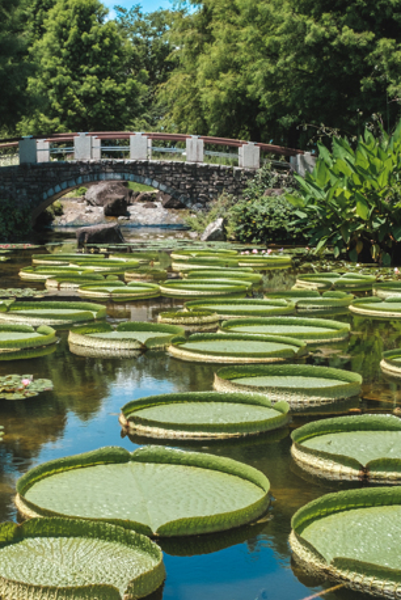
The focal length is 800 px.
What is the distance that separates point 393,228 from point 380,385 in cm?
622

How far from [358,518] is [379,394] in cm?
183

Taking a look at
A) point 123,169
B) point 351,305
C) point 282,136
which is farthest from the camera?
point 282,136

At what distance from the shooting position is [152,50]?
51633 mm

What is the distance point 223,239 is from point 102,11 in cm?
2564

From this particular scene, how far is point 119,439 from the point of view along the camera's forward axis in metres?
3.37

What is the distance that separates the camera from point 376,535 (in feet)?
7.50

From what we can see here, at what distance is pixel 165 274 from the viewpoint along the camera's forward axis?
356 inches

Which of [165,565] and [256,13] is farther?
[256,13]

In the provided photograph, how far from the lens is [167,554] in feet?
7.70

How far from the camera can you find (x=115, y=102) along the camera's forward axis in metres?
37.0

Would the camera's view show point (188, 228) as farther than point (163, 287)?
Yes

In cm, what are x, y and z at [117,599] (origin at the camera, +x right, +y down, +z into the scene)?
(-20, 73, 191)

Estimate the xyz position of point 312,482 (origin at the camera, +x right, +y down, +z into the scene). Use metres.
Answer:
(0.40, 0.66, 2.89)

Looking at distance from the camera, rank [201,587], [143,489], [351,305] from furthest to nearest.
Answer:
[351,305]
[143,489]
[201,587]

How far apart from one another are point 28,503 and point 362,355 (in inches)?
127

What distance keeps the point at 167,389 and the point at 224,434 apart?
0.97 metres

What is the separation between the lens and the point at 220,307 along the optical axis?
610cm

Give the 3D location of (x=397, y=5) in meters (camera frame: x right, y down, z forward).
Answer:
(4.75, -7.13, 20.22)

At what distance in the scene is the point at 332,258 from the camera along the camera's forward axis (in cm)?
1148

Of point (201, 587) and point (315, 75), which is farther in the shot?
point (315, 75)

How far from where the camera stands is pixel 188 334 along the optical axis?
5516 mm

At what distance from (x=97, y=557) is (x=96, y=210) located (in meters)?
26.1
